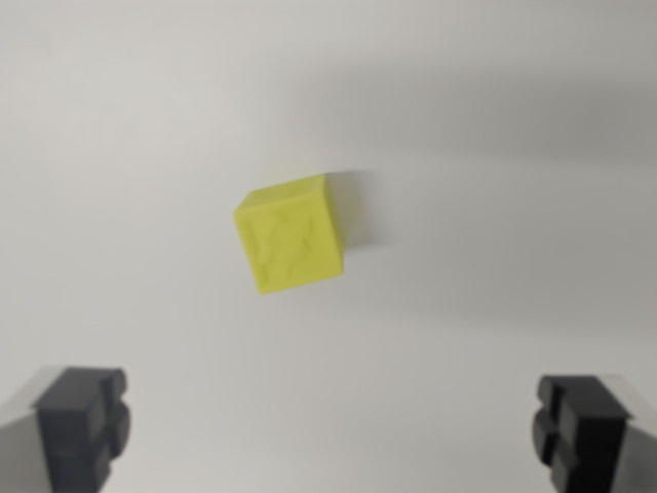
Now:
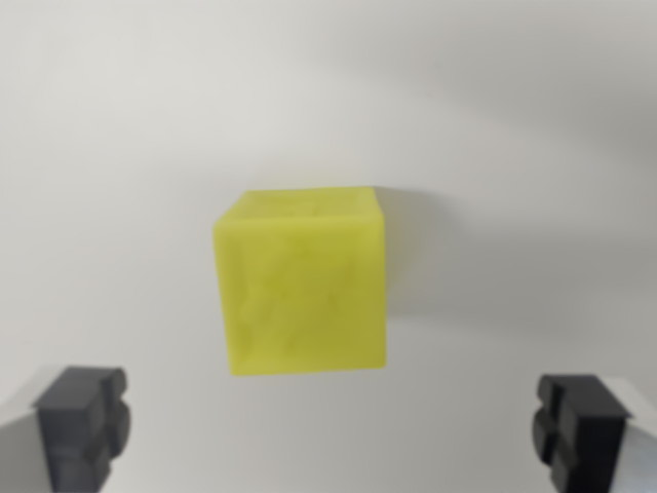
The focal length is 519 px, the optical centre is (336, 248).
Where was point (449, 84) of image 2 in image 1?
[357, 103]
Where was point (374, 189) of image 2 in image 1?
[325, 175]
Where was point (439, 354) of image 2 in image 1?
[390, 269]
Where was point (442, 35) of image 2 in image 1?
[346, 76]
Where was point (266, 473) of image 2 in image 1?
[300, 366]
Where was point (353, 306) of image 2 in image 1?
[318, 243]
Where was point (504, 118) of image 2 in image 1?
[394, 117]
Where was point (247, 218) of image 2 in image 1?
[251, 206]
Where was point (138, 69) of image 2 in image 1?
[173, 132]
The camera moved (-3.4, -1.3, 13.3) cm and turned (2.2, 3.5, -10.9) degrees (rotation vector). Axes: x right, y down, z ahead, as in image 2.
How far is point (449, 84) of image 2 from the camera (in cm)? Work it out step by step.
In image 1: (357, 103)
Lens distortion: small
Without the rotation = (357, 103) rotated by (-2.2, -3.5, 10.9) degrees = (350, 128)
Disparity in x = 350 − 449 = -99 px
Pixels from centre = 350 − 336 = 14 px
Depth = (focal length × move right − pixels from centre × move ahead) ÷ disparity = (519 × (-3.4) − 14 × 13.3) ÷ (-99) = (-1764.6 − 186.2) ÷ (-99) = -1950.8 ÷ (-99) = 19.7 cm
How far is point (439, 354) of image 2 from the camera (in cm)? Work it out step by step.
In image 1: (390, 269)
Lens distortion: small
Without the rotation = (390, 269) rotated by (-2.2, -3.5, 10.9) degrees = (352, 296)
Disparity in x = 352 − 439 = -87 px
Pixels from centre = 352 − 336 = 16 px
Depth = (focal length × move right − pixels from centre × move ahead) ÷ disparity = (519 × (-3.4) − 16 × 13.3) ÷ (-87) = (-1764.6 − 212.8) ÷ (-87) = -1977.4 ÷ (-87) = 22.7 cm
